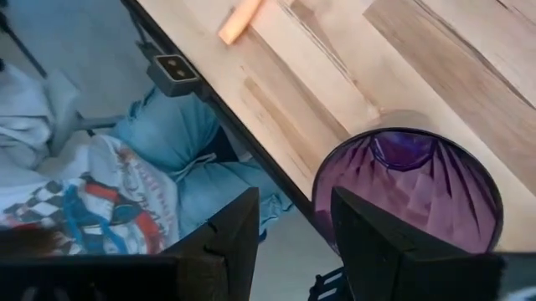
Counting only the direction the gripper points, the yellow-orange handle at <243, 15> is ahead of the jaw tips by 24 cm.
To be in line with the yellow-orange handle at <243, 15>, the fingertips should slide 4 cm to the left.
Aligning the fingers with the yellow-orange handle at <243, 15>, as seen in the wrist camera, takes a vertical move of 9 cm up.
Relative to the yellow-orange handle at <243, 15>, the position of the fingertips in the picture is lower.
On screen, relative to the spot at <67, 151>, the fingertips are lower.
